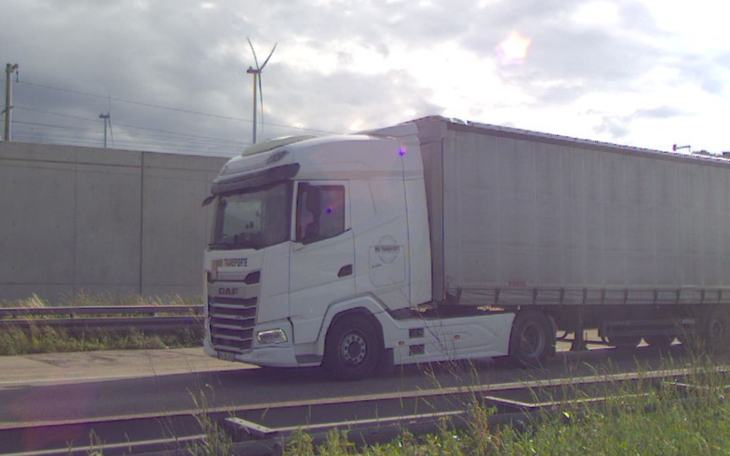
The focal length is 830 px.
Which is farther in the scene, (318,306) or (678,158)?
(678,158)

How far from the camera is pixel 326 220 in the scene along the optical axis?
15440 millimetres

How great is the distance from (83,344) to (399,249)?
27.8 feet

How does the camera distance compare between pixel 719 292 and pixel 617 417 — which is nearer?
pixel 617 417

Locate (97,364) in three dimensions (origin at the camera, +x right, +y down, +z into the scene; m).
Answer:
(-4.51, 2.21, 13.47)

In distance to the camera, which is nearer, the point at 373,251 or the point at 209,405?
the point at 209,405

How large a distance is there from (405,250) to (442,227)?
861 millimetres

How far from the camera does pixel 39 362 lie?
13.6 metres

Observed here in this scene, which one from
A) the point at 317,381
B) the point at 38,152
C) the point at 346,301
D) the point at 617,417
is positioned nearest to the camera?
the point at 617,417

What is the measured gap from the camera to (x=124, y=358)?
14.8m

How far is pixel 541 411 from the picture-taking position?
5.46m

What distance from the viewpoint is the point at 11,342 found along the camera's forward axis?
16977 mm

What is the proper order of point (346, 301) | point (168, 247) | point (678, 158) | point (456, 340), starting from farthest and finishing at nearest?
1. point (168, 247)
2. point (678, 158)
3. point (456, 340)
4. point (346, 301)

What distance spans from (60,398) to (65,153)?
15.8 meters

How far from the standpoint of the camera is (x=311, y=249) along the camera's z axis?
13.5 metres

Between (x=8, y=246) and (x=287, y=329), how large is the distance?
42.0 ft

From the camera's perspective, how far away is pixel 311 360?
1461 cm

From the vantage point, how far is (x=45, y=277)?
77.3ft

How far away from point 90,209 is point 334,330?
554 inches

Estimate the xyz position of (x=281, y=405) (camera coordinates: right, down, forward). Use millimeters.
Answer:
(-953, 1932, 9331)

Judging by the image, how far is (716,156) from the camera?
751 inches

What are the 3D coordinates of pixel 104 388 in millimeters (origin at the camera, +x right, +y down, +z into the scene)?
(-3450, 2033, 10551)

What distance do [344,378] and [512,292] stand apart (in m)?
4.09
